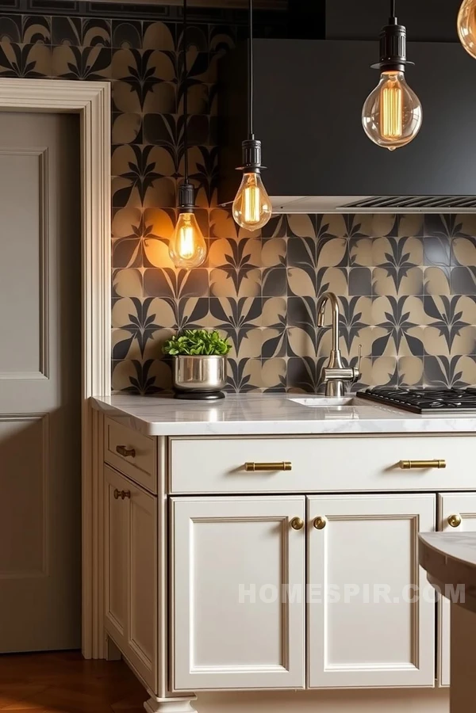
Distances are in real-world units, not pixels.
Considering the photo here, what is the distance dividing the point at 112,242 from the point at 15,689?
1496mm

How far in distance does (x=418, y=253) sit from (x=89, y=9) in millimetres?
1425

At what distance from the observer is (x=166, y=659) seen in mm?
2414

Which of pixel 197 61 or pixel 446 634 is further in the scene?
pixel 197 61

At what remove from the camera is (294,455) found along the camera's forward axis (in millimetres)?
2434

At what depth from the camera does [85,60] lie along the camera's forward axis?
10.3 ft

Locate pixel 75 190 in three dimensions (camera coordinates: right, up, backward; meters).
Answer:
(-0.57, 0.59, -3.23)

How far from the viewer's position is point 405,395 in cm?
288

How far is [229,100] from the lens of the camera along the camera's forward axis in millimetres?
3004

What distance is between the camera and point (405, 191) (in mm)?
2824

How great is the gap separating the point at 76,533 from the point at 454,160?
180cm

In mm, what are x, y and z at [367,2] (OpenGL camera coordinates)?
(407, 1112, -2871)

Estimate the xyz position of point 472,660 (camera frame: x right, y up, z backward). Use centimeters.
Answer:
(28, -36, -109)

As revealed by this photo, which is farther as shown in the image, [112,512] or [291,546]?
[112,512]

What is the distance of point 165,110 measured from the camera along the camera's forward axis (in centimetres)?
318

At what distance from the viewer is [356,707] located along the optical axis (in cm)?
253

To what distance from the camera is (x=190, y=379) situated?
9.74ft

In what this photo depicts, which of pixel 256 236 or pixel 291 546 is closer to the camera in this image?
pixel 291 546

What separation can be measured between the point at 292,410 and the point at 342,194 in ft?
2.26

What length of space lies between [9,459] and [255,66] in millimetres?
1567

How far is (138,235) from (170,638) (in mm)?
1413
